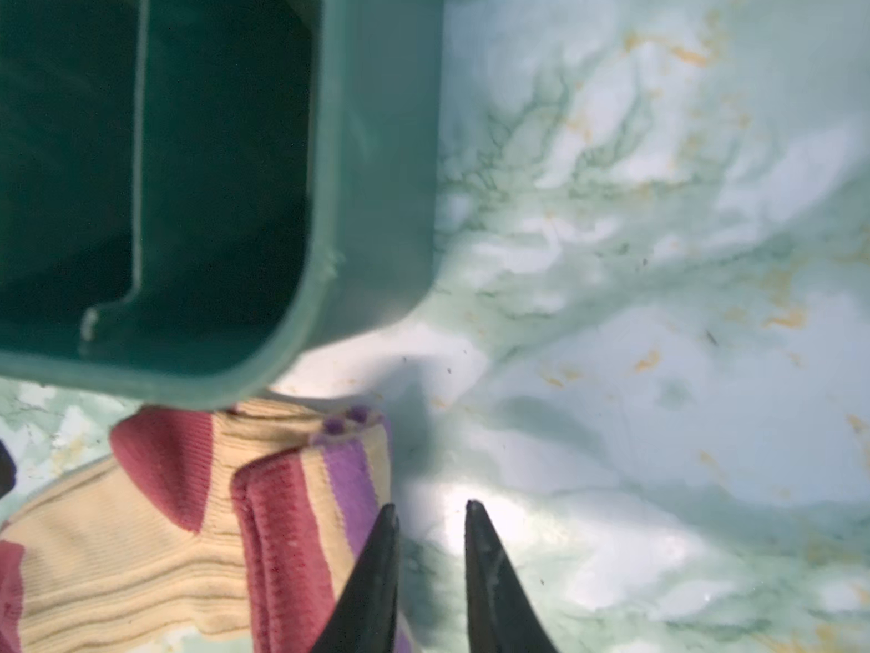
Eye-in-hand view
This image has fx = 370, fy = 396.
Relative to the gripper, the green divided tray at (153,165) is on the left.
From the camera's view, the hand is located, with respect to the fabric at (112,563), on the right.
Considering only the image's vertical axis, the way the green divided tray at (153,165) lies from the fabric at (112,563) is up.
